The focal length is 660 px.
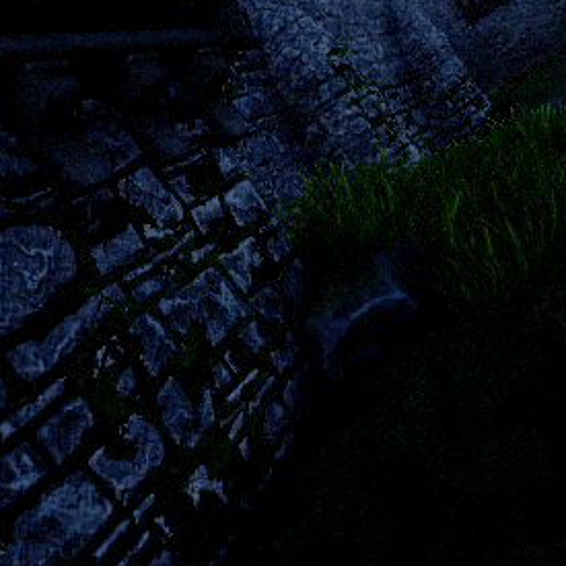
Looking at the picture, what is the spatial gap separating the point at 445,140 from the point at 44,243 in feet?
65.5

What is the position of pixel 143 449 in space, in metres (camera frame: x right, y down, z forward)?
(-0.82, 1.06, 4.55)

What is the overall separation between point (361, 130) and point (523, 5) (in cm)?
1873

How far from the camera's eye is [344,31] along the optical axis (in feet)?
61.2

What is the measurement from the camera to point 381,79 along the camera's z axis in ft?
64.5

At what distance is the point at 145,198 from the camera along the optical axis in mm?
5469

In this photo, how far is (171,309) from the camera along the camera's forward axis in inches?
206

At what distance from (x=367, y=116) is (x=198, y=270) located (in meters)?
9.46

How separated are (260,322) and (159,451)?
1.65m

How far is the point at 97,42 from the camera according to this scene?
509cm

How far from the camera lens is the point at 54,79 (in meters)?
4.72

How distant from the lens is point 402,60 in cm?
2211

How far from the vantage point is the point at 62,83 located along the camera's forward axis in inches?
187

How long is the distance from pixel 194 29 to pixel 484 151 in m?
4.42

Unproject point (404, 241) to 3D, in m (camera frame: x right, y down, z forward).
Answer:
(1.30, -0.43, 6.72)

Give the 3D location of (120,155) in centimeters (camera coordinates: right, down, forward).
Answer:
(-117, -99, 545)

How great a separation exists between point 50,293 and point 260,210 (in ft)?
8.42

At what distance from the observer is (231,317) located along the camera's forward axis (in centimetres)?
569
